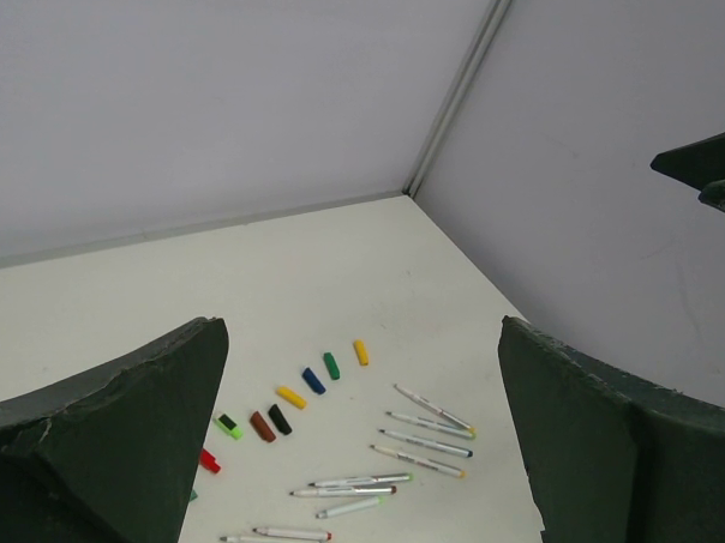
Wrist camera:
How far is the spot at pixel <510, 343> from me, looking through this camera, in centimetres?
13.6 cm.
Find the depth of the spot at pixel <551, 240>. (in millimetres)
871 mm.
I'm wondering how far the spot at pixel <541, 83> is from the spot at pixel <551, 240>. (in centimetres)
27.9 cm.
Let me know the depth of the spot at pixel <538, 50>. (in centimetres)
81.1 cm.
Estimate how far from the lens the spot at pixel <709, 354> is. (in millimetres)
708 mm.
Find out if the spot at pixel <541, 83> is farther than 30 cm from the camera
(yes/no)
Yes.
